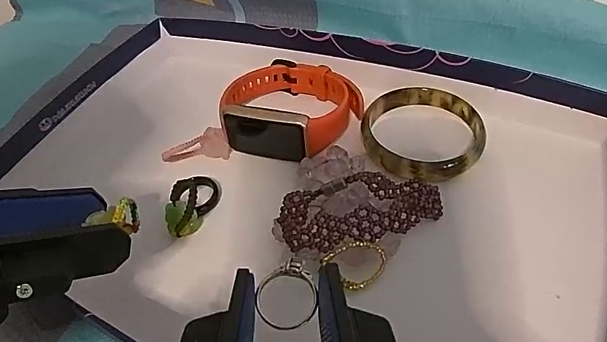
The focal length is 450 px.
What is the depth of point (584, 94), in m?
0.183
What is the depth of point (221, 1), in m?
0.354
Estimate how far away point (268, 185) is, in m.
0.205
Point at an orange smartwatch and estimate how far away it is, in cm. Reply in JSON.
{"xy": [266, 132], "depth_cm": 20.6}
